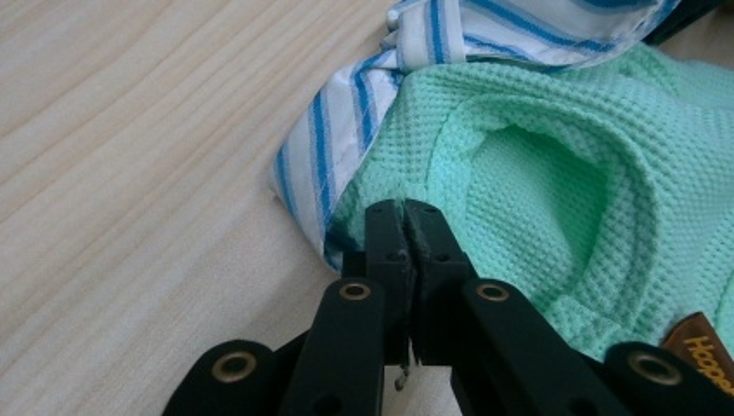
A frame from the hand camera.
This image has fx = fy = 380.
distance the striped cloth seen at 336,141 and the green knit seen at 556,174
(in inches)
2.6
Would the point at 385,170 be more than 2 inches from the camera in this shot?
Yes.
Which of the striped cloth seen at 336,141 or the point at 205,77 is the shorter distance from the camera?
striped cloth seen at 336,141
